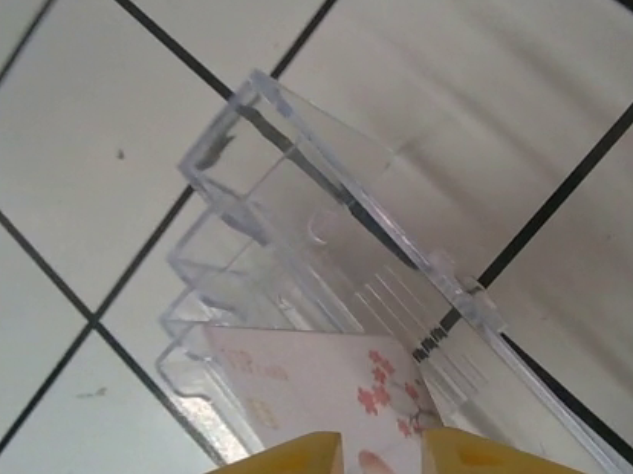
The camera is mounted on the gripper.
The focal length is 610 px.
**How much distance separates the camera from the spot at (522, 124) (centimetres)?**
18.0 cm.

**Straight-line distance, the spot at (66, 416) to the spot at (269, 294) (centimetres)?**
roughly 10.0 cm

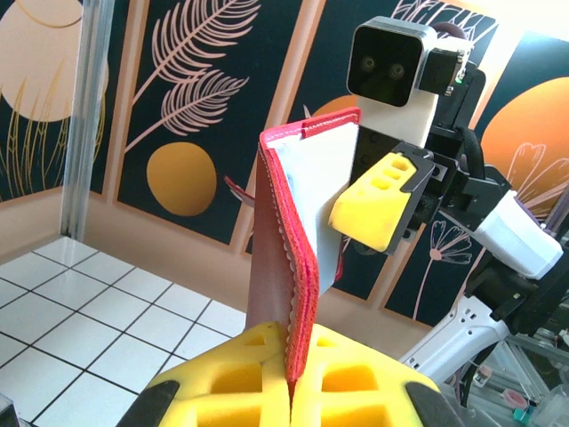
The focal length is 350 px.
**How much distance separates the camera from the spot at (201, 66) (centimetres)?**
73.7 cm.

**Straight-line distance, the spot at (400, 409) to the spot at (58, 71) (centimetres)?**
roughly 87.3 cm

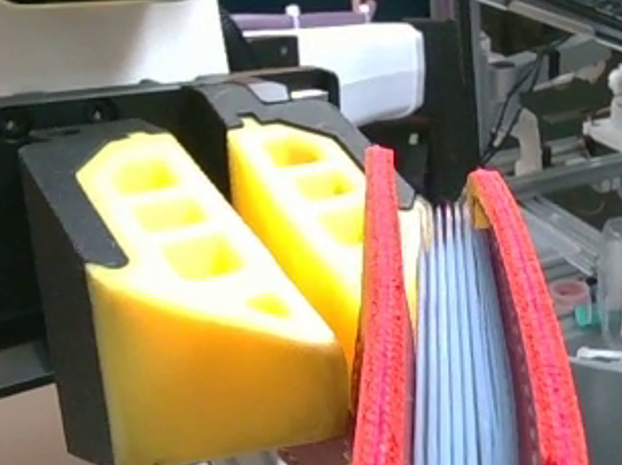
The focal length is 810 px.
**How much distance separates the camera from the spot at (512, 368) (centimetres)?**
7.5 cm.

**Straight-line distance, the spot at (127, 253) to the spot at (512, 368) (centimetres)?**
roughly 6.6 cm

